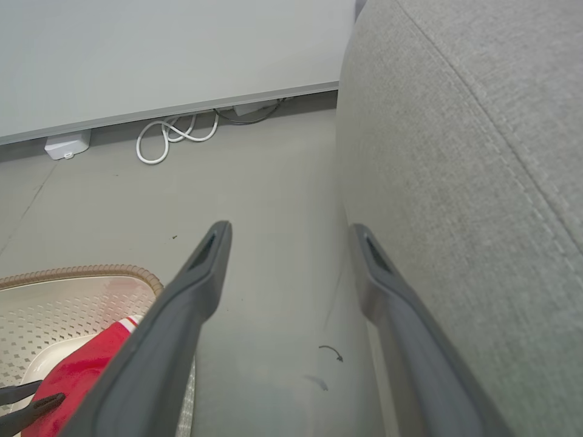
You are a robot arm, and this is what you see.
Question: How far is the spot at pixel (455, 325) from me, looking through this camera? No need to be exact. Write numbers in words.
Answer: twelve centimetres

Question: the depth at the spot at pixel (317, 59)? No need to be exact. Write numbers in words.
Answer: fifty-eight centimetres

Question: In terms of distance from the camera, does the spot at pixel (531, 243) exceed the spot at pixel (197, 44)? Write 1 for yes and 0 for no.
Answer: 0

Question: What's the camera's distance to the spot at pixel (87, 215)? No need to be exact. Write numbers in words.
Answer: fifty-seven centimetres

